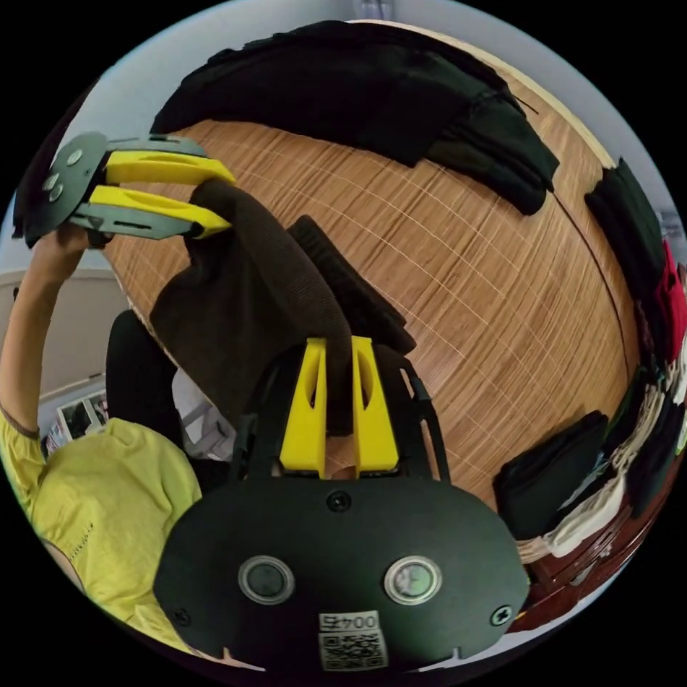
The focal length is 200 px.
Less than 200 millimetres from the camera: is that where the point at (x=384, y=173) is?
No.
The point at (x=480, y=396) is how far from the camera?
280 millimetres.
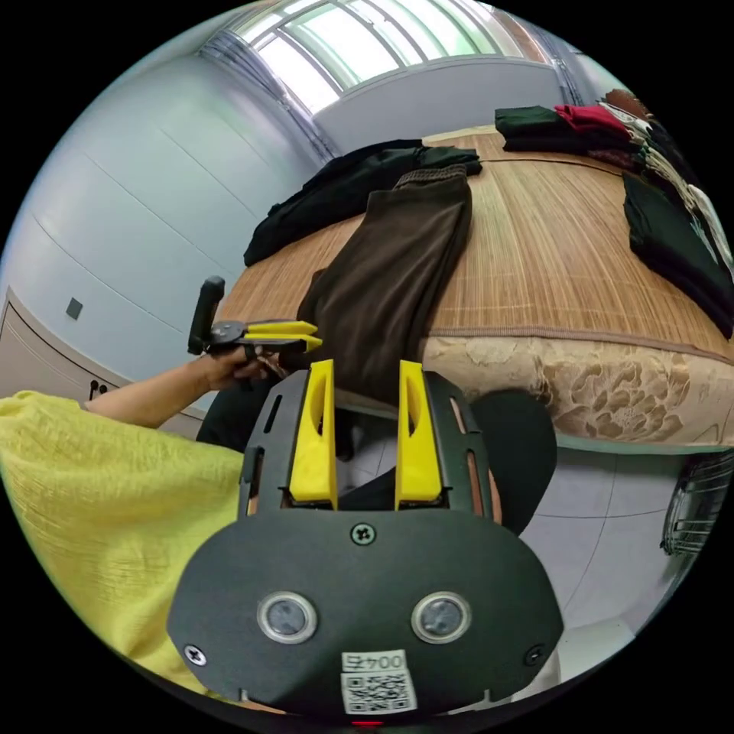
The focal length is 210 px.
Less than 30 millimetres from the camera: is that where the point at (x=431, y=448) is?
No.
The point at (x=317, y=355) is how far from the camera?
368 millimetres.
